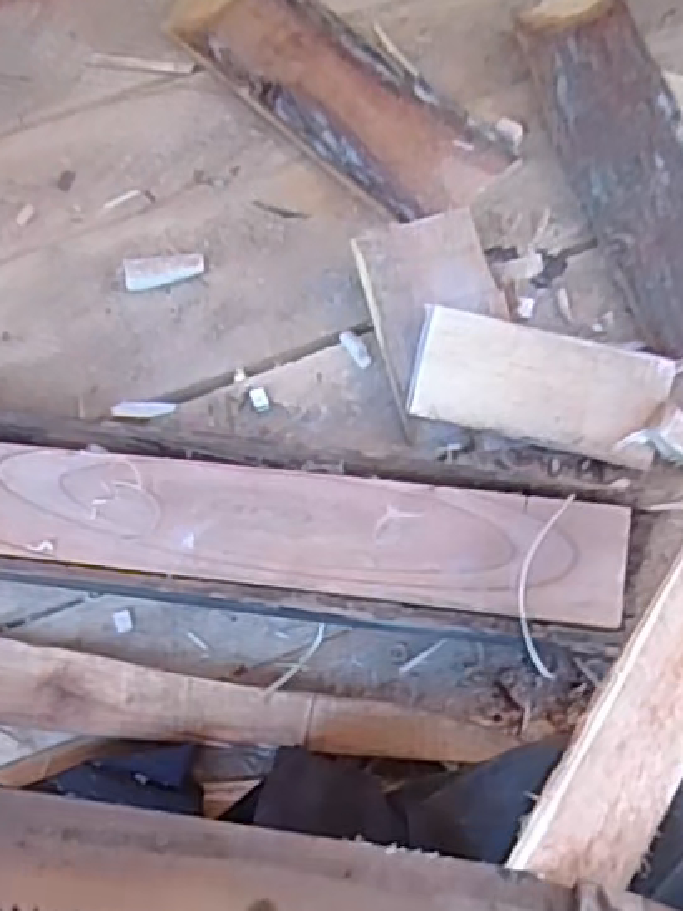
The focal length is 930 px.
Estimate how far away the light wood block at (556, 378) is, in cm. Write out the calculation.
Edges: (416, 348), (663, 407)
Actual size ≈ 14.0 cm
Size in the image = √((663 − 416)² + (407 − 348)²) = 254 px
Distance from the camera = focal length × actual size ÷ size in the image = 930 × 14.0 ÷ 254 = 51.3 cm
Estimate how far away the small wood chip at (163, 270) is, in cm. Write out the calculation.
Edges: (122, 277), (206, 268)
Actual size ≈ 5.1 cm
Size in the image = √((206 − 122)² + (277 − 268)²) = 84 px
Distance from the camera = focal length × actual size ÷ size in the image = 930 × 5.1 ÷ 84 = 56.5 cm
